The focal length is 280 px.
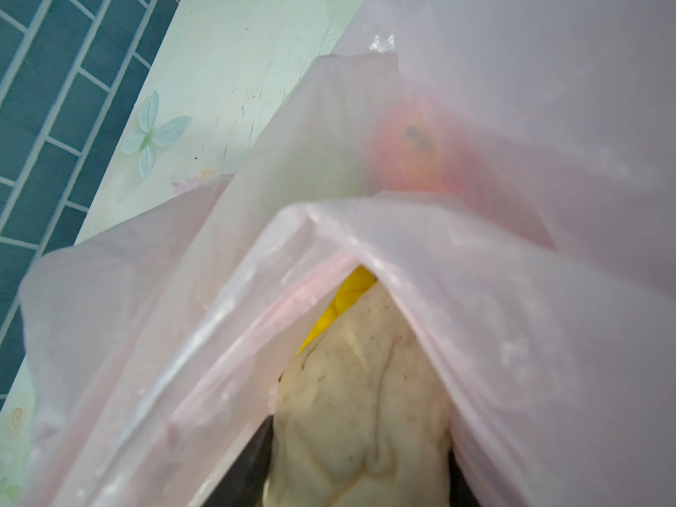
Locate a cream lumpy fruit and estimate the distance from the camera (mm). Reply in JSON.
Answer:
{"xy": [363, 395], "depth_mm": 76}

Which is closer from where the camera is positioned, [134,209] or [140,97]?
[134,209]

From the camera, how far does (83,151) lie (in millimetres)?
421

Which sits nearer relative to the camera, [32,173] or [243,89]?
[243,89]

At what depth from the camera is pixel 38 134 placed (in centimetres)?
38.3

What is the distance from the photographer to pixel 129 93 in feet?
1.472

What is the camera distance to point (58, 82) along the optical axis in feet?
1.275

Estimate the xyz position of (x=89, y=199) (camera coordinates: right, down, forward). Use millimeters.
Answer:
(-352, -72, 437)

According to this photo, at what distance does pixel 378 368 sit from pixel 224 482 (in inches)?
1.73

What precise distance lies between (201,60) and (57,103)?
19.1 centimetres

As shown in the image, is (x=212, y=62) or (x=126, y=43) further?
(x=126, y=43)

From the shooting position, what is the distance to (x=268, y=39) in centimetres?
32.4

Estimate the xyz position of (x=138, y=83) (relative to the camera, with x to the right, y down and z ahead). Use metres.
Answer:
(-0.294, -0.235, 0.456)

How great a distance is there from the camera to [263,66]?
31.6cm

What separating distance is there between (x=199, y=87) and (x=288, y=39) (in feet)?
0.404

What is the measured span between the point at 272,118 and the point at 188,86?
167 millimetres

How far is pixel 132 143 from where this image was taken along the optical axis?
1.264ft

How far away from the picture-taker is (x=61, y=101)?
1.292 feet
